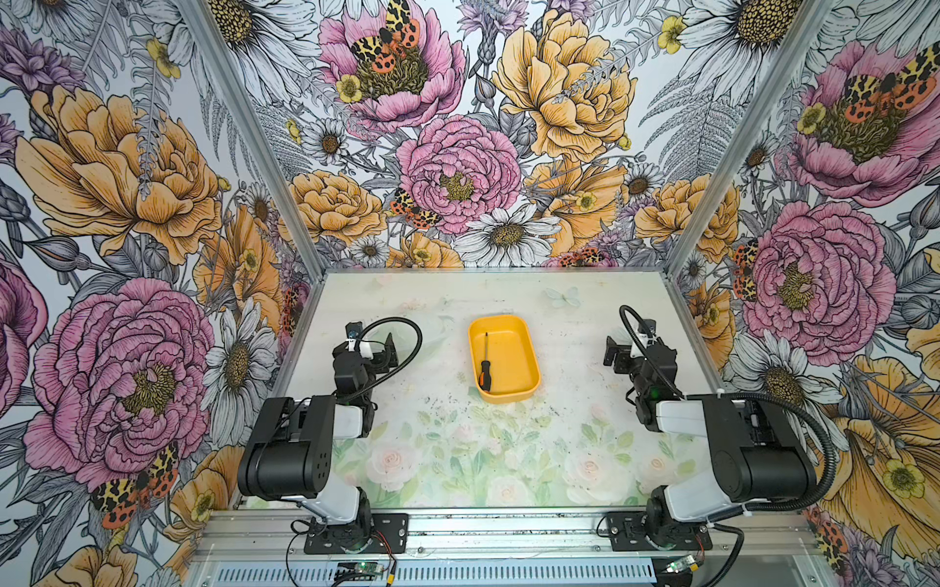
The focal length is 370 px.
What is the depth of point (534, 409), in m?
0.931
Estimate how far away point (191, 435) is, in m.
0.726
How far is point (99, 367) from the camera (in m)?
0.552
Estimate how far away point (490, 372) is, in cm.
98.4
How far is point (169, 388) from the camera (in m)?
0.677
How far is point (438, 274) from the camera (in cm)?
124.7
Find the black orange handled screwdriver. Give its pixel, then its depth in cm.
(485, 383), 95.8 cm
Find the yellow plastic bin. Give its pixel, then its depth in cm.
(506, 342), 105.6 cm
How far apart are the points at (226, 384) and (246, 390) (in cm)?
7.2
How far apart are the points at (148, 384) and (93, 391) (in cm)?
9.0
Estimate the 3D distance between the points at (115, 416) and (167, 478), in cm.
17.0
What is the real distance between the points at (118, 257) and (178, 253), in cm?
11.6
